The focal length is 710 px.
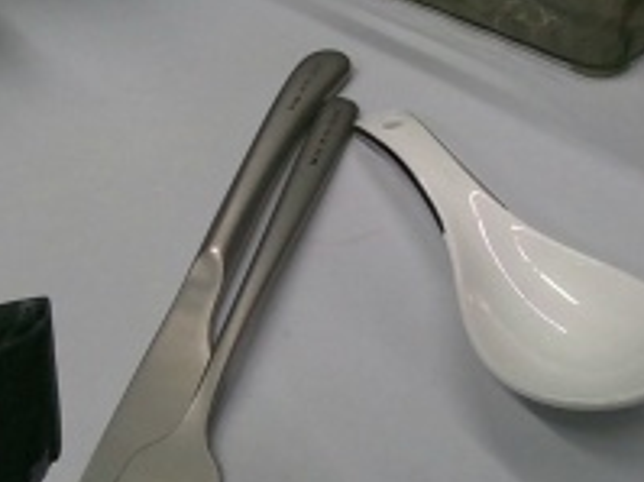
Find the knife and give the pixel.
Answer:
(234, 228)

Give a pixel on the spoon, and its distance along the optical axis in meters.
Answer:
[555,302], 0.164 meters

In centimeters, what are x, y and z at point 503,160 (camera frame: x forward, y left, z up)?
(21.2, -5.4, 2.4)

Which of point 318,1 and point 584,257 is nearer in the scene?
point 584,257

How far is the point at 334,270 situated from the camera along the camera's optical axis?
0.19 meters

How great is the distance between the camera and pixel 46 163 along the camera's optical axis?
0.25 meters

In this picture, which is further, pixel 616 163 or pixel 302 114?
pixel 302 114

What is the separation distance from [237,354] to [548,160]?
107 mm

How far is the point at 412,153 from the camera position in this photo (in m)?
0.20

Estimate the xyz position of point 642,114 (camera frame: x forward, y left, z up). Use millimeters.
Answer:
(216, -97, 38)

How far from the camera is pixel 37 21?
334mm

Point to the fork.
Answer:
(186,477)

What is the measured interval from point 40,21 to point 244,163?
0.17 m

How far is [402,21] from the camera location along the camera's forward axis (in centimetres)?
27.7

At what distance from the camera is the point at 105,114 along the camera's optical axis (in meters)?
0.27

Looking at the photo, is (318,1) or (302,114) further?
(318,1)

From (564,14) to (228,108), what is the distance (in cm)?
11.8

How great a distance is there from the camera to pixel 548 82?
0.23m

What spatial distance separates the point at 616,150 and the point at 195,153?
133mm

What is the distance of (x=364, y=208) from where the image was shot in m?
0.21
